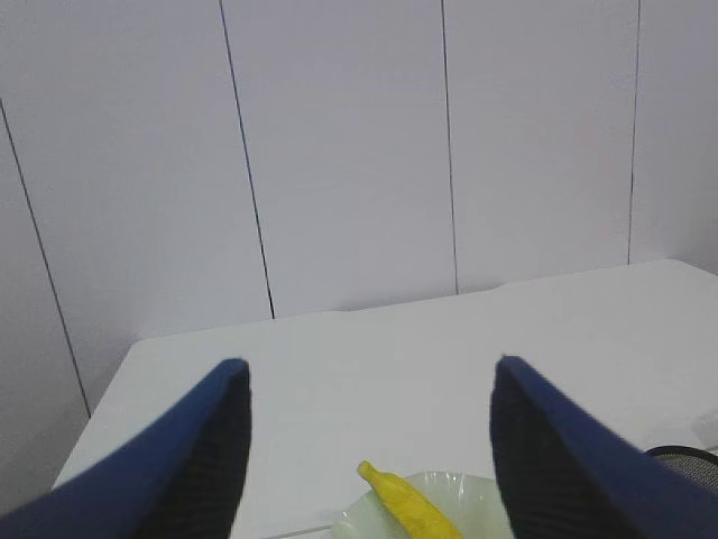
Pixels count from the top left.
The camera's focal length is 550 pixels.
Find the distance between the banana seen at (411, 500) and the camera.
(1) 53.8cm (2) 31.1cm (3) 10.4cm (4) 18.0cm
Answer:
1
Along the viewing direction, how far away is the spot at (29, 318)?
(1) 107.0cm (2) 193.2cm (3) 32.8cm (4) 59.2cm
Answer:
1
Given the spot at (467, 64) and the spot at (606, 405), return the one farther from the camera.
(1) the spot at (606, 405) (2) the spot at (467, 64)
Answer:
2
Could you tell me how far apart the banana seen at (411, 500) and the spot at (311, 210) really are?
(1) 64.8cm (2) 112.7cm
Answer:
1
How far does the camera sit from the spot at (311, 210)?
(1) 228.3cm (2) 108.2cm
Answer:
2
Can you tell how far the spot at (414, 192) is from the camera?
(1) 109.9cm (2) 175.8cm
Answer:
1
How far is the spot at (333, 303) from where the picture was taken?
(1) 185.7cm (2) 43.9cm (3) 114.8cm (4) 71.0cm
Answer:
3
what is distance of the spot at (623, 195) to the camera
(1) 214.5cm (2) 63.4cm (3) 394.5cm (4) 116.6cm
Answer:
4
